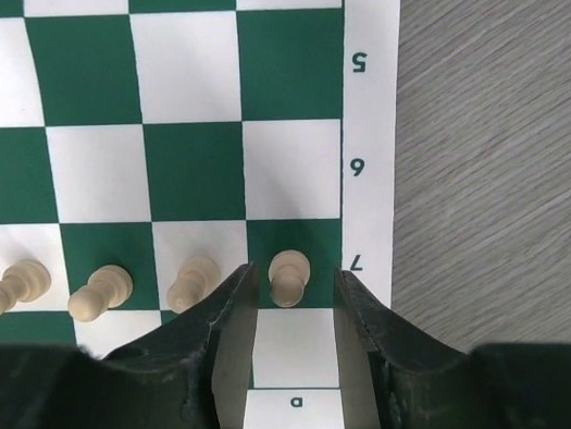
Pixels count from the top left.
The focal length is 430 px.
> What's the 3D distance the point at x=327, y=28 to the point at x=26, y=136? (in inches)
4.6 inches
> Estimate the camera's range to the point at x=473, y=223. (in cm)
16.1 centimetres
